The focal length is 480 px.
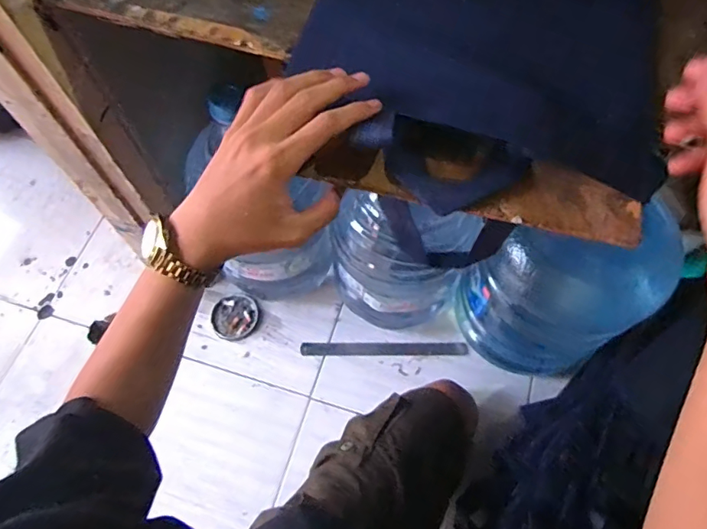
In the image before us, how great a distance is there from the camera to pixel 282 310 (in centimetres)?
99.8

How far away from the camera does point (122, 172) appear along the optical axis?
0.685 metres

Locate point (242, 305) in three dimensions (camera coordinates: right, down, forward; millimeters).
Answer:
(-233, 86, 1004)

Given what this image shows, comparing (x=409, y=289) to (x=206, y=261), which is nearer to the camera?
(x=206, y=261)

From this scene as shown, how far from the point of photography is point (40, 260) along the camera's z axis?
3.568 feet

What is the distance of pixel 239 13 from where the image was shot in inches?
18.15

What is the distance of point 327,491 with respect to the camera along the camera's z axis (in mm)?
621

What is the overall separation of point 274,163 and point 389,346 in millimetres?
691

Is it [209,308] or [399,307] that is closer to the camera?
[399,307]

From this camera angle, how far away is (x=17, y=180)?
1.202 meters

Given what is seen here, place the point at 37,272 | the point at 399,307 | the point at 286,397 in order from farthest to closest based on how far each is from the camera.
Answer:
the point at 37,272 > the point at 286,397 > the point at 399,307

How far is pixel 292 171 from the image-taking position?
0.332 m

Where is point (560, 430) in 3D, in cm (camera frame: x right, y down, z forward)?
(28.0, 22.5, 65.0)

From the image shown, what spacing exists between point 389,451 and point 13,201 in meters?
1.114

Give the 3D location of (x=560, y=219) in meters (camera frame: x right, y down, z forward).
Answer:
(0.150, -0.033, 0.349)

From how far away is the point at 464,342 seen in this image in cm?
95.8

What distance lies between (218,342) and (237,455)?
0.224 metres

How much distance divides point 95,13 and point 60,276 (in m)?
0.792

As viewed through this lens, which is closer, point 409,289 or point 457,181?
point 457,181

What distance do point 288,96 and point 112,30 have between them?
13.69 inches

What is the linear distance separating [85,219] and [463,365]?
0.917 m

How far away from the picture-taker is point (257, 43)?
43.3 centimetres

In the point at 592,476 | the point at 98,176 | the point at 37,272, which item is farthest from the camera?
the point at 37,272
